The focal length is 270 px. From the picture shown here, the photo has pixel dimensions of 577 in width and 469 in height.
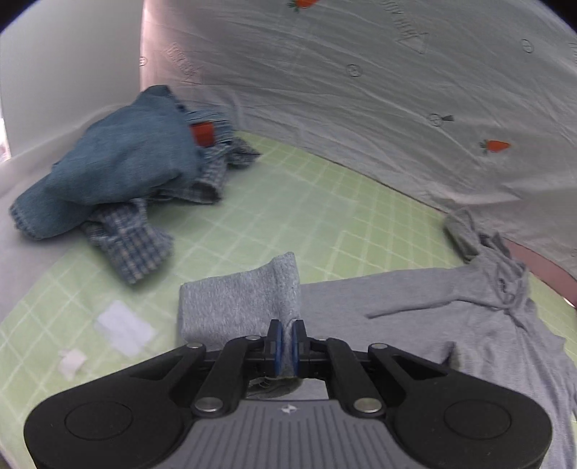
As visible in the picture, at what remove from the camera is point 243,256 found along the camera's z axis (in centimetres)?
31.3

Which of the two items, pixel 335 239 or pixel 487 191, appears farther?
pixel 487 191

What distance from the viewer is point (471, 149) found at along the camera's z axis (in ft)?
1.40

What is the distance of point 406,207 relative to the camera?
19.77 inches

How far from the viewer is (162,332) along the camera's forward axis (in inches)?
8.89

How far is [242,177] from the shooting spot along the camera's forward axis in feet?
1.43

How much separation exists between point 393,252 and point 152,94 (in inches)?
21.82

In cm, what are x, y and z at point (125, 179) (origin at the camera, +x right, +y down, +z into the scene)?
(-18.0, -9.3, 25.0)

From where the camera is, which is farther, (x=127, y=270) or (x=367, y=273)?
(x=367, y=273)

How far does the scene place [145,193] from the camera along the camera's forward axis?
0.27 meters

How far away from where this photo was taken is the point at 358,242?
382 millimetres

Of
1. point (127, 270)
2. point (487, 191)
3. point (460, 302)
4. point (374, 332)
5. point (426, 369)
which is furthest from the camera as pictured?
point (487, 191)

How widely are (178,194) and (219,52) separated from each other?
16.50 inches

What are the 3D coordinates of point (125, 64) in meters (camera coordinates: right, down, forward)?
(-0.394, -0.482, 0.427)

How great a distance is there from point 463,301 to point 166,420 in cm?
38.9

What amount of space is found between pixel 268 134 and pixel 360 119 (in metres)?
0.21

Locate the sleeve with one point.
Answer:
(249, 299)

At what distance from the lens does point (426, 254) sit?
40.8cm
